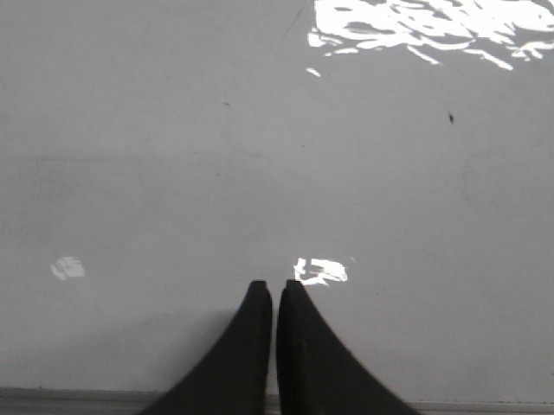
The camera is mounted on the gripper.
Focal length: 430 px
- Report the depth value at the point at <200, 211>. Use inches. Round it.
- 6 in.
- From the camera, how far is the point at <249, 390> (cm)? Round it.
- 7 cm.
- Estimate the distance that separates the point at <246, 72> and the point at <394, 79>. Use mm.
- 52 mm.
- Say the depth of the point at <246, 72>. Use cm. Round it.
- 15 cm.
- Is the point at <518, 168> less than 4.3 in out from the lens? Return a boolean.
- False
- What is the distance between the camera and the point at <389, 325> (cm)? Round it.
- 14 cm.
